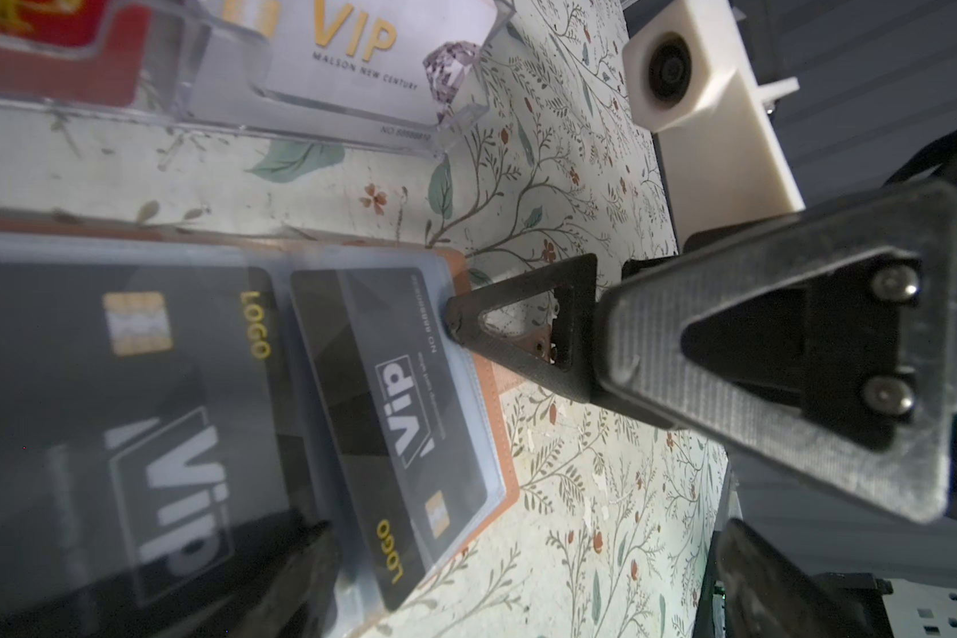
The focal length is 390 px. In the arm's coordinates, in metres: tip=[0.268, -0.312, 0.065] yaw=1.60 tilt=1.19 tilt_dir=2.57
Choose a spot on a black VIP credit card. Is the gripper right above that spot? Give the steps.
Black VIP credit card: at (368, 318)
Where the gripper would land: (416, 538)
Offset right in the picture ≈ -0.026 m
Offset up in the picture ≈ 0.057 m
Picture right, in the arm's axes = (cos(yaw), sin(yaw)) = (cos(1.60), sin(1.60)) = (-0.029, 1.000)
Picture up, in the arm's axes = (-sin(yaw), cos(yaw)) = (-1.000, -0.029)
Move = offset right × picture right + offset up × picture up = -0.026 × (-0.029, 1.000) + 0.057 × (-1.000, -0.029) = (-0.056, -0.028) m
Goal = tip + move = (0.268, -0.312) + (-0.056, -0.028) = (0.212, -0.340) m
Distance to move = √((-0.056)² + (-0.028)²) = 0.063 m
Lined up (within 0.02 m)? 0.063 ≥ 0.02, so no
